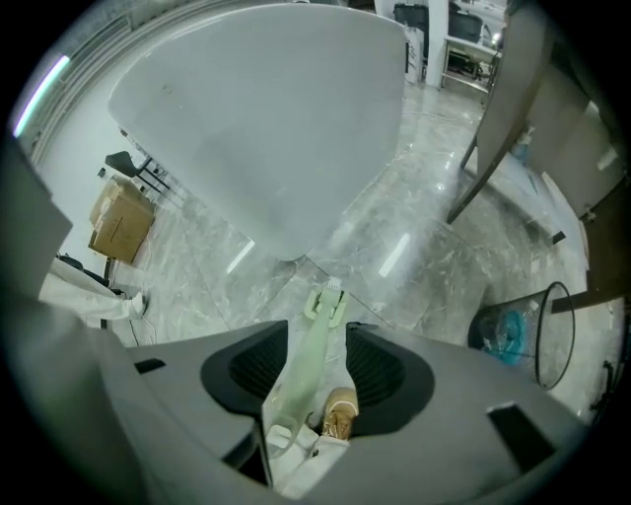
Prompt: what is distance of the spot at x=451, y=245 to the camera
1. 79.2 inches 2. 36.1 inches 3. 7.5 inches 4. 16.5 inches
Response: 4

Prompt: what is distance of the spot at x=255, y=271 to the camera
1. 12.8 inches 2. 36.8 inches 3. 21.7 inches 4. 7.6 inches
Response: 3

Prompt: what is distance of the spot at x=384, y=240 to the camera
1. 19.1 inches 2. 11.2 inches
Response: 1

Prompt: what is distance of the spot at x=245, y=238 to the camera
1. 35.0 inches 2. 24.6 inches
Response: 2

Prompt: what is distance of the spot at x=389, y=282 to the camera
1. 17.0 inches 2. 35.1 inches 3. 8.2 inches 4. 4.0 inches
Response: 1

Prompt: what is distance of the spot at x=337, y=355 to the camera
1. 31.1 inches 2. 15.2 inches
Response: 2

